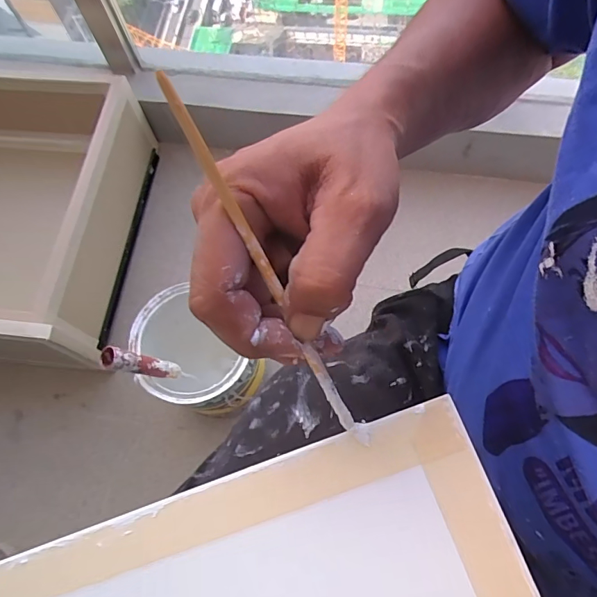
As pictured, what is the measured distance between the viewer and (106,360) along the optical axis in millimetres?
508

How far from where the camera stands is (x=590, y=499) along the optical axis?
8.15 inches

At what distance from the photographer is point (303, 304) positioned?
0.164 m

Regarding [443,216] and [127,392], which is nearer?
[127,392]

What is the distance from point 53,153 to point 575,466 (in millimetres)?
1065

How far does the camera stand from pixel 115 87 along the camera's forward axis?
75.8cm

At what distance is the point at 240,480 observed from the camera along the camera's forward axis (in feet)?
0.705

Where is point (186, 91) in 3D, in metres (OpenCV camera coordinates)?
(-0.213, -0.393, 0.821)

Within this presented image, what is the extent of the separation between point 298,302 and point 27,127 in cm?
97.5

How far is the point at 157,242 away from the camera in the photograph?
2.862 ft

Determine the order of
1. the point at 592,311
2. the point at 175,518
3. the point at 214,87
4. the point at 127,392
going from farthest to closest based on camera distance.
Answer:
the point at 214,87 > the point at 127,392 > the point at 175,518 > the point at 592,311

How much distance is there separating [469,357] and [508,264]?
0.069 meters

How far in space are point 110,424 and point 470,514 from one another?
67.7 cm

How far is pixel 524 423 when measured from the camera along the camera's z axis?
0.793ft

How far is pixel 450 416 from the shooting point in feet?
0.666

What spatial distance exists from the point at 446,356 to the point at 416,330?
0.030 m

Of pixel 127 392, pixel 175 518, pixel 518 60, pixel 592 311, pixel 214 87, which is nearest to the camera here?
pixel 592 311

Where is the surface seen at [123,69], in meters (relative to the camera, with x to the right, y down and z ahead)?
(-0.345, -0.451, 0.851)

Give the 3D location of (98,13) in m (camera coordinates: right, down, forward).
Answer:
(-0.362, -0.517, 0.782)

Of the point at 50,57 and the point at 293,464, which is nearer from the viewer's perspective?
the point at 293,464

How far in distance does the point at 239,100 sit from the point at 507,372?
740 mm

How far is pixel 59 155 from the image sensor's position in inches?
37.09

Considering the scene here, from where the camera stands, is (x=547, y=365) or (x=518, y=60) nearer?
(x=547, y=365)
